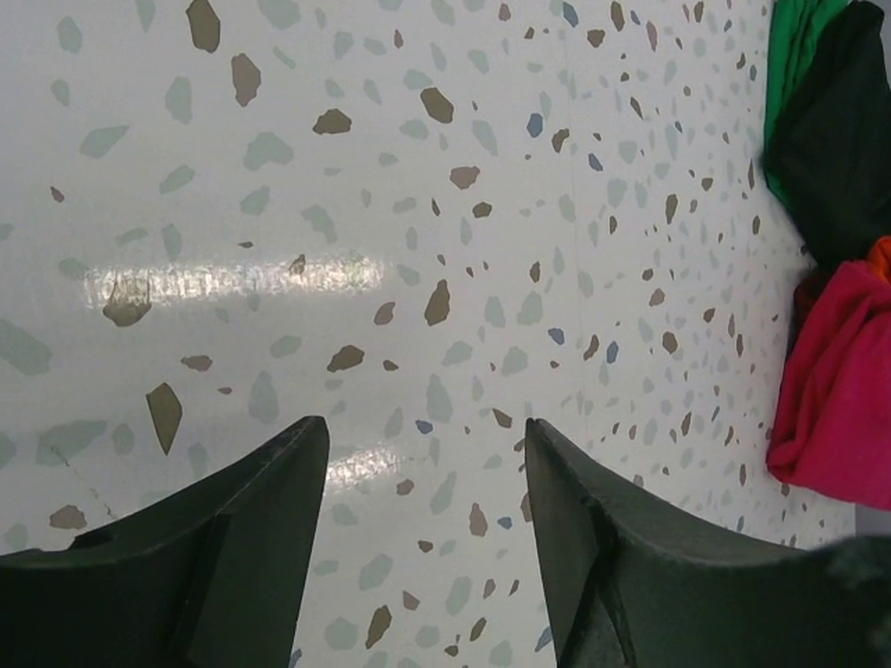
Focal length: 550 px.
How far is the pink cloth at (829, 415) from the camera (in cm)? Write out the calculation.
Actual size ~ 20.4 cm
Opposite edges: (829, 283), (829, 496)
Size in pixels = 496 - 283 = 213 px
Distance from the camera = focal length * actual size / size in pixels = 550 * 20.4 / 213 = 52.7 cm
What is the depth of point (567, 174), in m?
0.339
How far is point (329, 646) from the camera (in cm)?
25.2
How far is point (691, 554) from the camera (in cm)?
6.1
